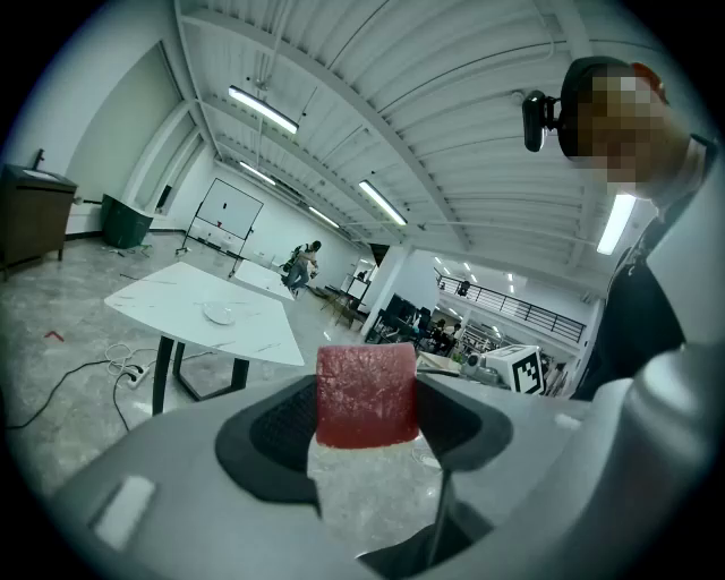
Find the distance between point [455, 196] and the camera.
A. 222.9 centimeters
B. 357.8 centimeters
A
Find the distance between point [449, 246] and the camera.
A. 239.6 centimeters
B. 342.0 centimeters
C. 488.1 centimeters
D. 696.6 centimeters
B
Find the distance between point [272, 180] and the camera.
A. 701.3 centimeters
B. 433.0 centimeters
B
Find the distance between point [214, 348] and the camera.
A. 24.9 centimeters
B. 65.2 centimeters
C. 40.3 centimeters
C
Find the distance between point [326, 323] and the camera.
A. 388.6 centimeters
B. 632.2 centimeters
A
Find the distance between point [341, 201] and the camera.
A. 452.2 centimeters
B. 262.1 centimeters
A
